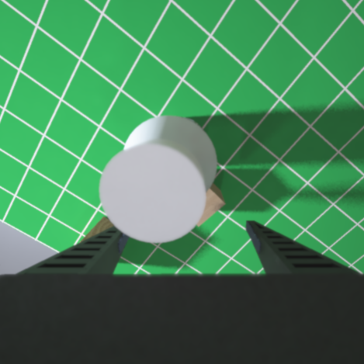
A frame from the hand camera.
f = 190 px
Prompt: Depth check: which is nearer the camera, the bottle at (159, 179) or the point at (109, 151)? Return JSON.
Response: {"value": "bottle at (159, 179)"}

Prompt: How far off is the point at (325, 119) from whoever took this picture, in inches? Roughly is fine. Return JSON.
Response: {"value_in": 6}

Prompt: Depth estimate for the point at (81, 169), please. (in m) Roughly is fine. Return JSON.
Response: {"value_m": 0.19}

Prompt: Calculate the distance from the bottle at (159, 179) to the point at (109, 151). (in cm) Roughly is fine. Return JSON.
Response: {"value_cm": 15}

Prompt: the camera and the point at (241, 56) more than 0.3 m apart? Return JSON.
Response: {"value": false}

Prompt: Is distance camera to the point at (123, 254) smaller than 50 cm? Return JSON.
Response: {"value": true}

